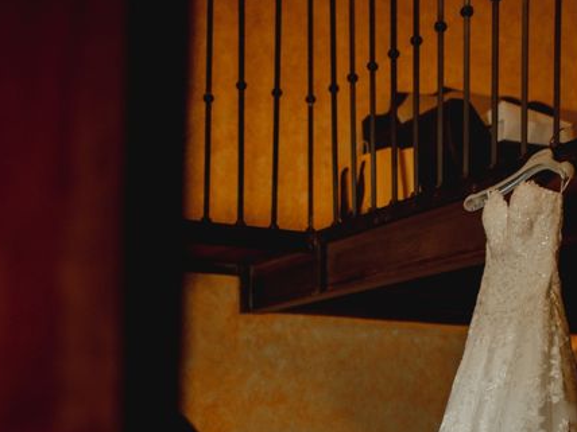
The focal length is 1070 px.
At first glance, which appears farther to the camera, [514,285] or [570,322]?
[570,322]

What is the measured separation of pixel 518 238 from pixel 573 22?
3.86 m

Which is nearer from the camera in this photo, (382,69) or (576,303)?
(576,303)

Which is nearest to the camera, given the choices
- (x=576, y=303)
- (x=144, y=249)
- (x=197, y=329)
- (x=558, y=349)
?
(x=144, y=249)

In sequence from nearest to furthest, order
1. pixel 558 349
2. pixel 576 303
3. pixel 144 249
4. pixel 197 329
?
pixel 144 249
pixel 558 349
pixel 576 303
pixel 197 329

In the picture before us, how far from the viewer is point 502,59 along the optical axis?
5971 millimetres

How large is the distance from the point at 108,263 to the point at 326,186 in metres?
4.54

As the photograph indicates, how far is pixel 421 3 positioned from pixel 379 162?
1.80m

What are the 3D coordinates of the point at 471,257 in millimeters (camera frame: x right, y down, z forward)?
(554, 127, 3221)

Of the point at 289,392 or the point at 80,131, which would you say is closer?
the point at 80,131

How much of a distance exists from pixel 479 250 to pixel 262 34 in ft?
7.89

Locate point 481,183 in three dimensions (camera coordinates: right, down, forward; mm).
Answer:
(568, -95, 3114)

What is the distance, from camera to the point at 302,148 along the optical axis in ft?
17.4

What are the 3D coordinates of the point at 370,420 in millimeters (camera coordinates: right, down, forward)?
(398, 999, 5222)

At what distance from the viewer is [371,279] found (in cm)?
375

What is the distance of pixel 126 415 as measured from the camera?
2.50 ft

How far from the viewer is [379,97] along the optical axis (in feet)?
18.2

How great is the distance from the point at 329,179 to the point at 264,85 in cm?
57

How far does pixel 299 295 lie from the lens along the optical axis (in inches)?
171

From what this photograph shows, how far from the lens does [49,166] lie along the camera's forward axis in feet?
2.53

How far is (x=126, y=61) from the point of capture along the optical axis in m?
0.78

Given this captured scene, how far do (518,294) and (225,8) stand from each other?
9.46 ft

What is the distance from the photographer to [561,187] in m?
2.66
